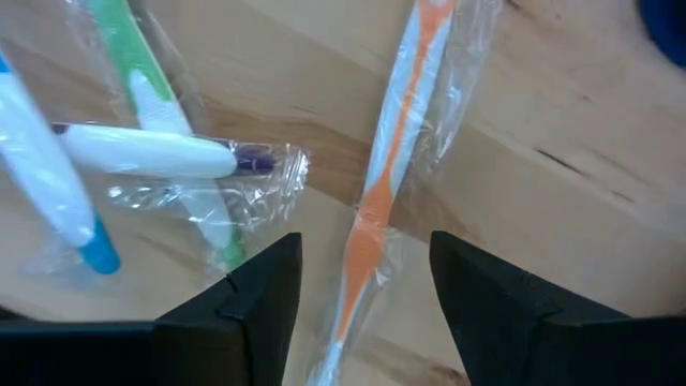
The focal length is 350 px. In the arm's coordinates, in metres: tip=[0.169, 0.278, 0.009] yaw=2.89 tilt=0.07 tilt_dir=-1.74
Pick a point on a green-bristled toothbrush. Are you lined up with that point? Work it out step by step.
Green-bristled toothbrush: at (151, 97)
Where the gripper would land: (370, 227)
Gap right in the picture ≈ -0.069 m
Gap up in the picture ≈ 0.046 m
Picture right, in the arm's axes = (cos(yaw), sin(yaw)) = (cos(2.89), sin(2.89)) = (-0.969, 0.249)
Picture up, in the arm's axes = (-sin(yaw), cos(yaw)) = (-0.249, -0.969)
Move = gap right × picture right + gap up × picture up = -0.069 × (-0.969, 0.249) + 0.046 × (-0.249, -0.969) = (0.055, -0.062) m
New position = tip + move = (0.169, 0.278) + (0.055, -0.062) = (0.224, 0.216) m
Distance to move = √(0.055² + (-0.062)²) = 0.083 m
Lined up (within 0.02 m)? 0.083 ≥ 0.02, so no
